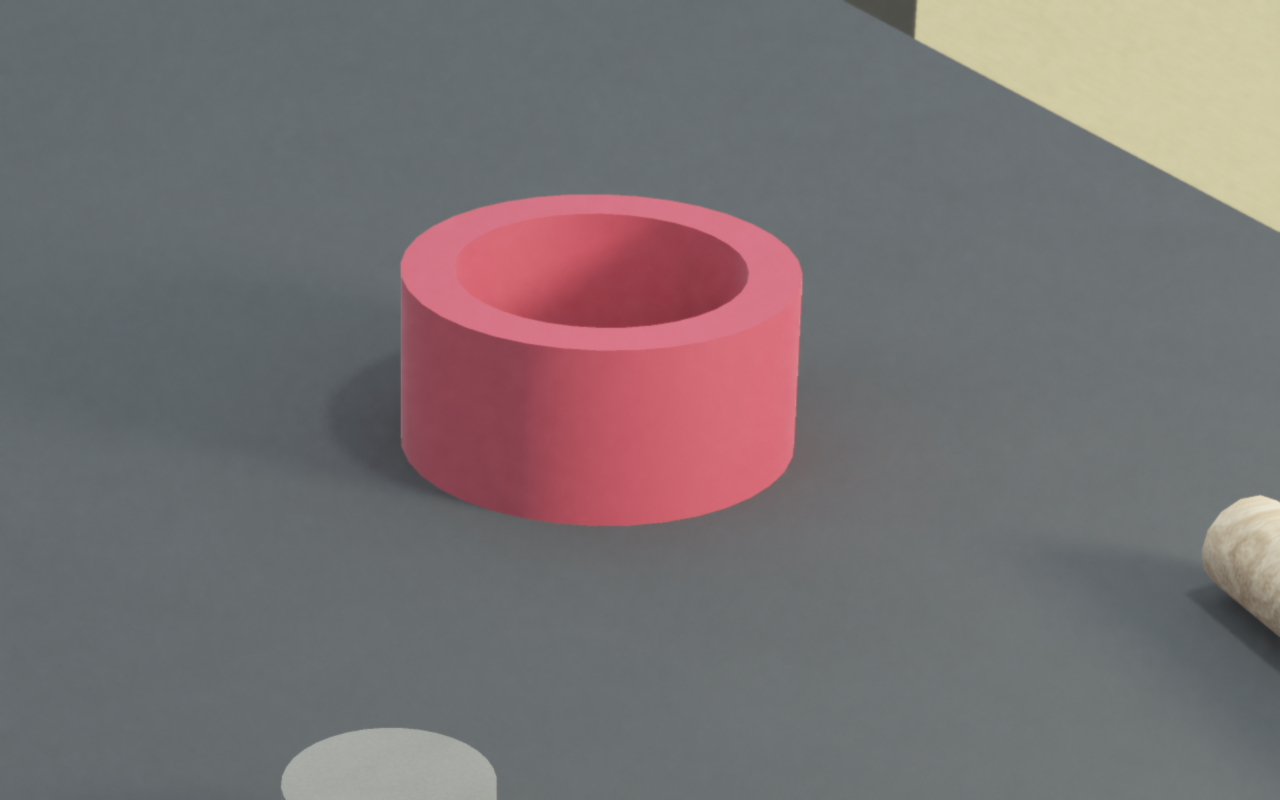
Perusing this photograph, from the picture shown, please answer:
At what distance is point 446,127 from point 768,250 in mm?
238

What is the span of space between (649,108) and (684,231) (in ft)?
0.74

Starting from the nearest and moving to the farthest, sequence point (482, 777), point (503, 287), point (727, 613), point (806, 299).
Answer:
point (482, 777), point (727, 613), point (503, 287), point (806, 299)

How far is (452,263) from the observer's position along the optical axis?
943mm

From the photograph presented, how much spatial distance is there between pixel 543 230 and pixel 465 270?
29 millimetres

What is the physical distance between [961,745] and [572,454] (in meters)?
0.14

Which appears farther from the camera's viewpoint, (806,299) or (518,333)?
(806,299)

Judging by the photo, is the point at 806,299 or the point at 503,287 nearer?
the point at 503,287

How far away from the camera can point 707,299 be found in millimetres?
974

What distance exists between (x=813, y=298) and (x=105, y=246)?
0.21m

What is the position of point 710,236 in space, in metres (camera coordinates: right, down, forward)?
(0.019, -0.043, 0.966)

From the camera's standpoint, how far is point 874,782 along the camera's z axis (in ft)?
2.64

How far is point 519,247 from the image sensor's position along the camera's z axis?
3.194ft

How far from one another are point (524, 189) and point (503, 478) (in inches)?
8.74

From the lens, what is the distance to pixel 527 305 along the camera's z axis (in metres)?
0.98

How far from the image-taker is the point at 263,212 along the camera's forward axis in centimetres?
109.9

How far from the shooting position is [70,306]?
40.61 inches

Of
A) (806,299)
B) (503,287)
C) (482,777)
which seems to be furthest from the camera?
(806,299)

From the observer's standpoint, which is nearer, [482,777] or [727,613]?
[482,777]

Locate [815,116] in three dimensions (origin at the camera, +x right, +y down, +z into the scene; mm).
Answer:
(57, -92, 1188)

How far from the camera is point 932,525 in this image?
921 mm

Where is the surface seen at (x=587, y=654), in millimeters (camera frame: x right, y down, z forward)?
(-12, 59, 855)

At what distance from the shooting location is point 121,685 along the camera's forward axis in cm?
83.6
